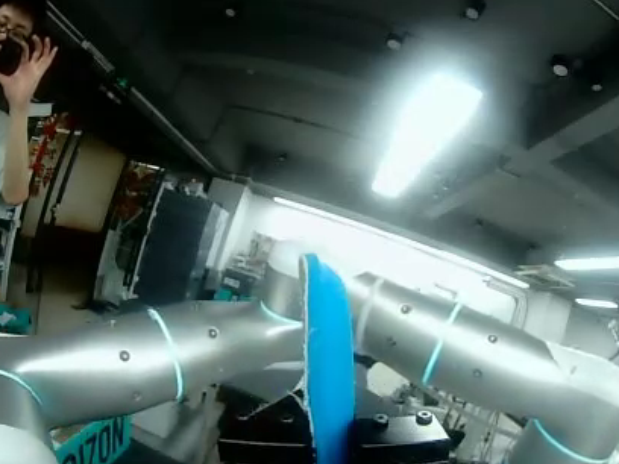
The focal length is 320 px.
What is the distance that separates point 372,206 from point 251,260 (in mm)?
1996

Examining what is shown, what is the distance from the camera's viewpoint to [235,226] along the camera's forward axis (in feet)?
16.118

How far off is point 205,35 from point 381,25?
1785 millimetres

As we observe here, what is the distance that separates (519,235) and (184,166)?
5178 mm

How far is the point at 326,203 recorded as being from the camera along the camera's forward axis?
4.856 metres

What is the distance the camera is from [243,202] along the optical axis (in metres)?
5.026

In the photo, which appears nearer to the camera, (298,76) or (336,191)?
(298,76)

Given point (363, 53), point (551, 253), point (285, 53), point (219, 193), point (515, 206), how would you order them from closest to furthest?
1. point (363, 53)
2. point (285, 53)
3. point (515, 206)
4. point (551, 253)
5. point (219, 193)

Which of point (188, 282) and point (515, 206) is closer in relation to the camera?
point (188, 282)

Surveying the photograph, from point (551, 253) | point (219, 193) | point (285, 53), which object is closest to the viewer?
point (285, 53)

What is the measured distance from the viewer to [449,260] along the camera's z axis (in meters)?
4.572

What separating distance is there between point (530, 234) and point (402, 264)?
76.72 inches

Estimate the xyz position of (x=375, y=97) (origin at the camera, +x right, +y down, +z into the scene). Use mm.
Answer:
(569, -1238, 2693)

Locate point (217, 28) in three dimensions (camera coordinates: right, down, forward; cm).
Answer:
(-91.0, -198.3, 253.2)

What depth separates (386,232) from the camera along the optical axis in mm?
4745

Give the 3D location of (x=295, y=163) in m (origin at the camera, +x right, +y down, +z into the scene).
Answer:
(-0.220, -1.022, 4.656)

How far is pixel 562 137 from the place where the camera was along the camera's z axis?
1.631 m

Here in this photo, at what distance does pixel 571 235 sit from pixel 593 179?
1.200 metres

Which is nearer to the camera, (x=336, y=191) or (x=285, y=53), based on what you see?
(x=285, y=53)

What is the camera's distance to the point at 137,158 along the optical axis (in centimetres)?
432.7

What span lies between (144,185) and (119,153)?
27.66 inches

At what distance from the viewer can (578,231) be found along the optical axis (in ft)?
9.101

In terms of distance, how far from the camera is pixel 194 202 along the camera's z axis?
6.479ft
